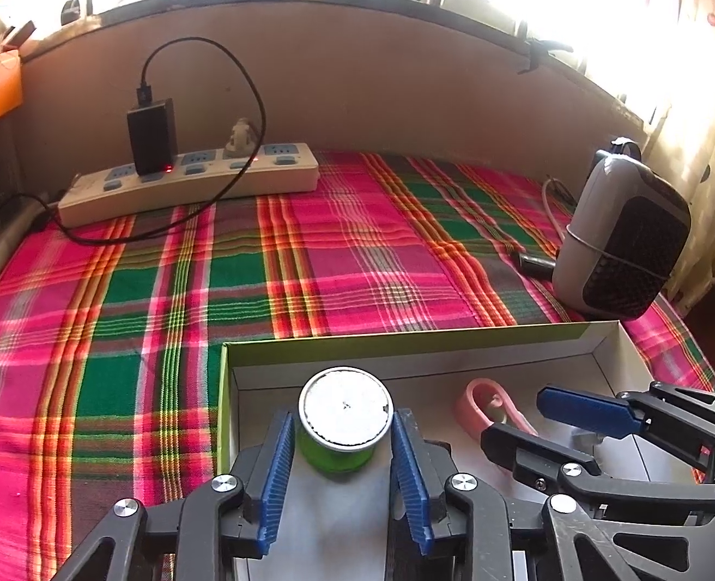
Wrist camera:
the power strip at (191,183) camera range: 10.0 in
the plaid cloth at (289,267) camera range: 8.4 in
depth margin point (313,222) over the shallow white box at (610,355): 3.0 in
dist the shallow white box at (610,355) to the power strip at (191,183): 13.9 in
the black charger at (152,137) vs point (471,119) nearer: The black charger at (152,137)
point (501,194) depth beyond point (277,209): 4.8 in
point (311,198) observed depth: 11.5 in
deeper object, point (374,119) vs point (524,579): Point (374,119)
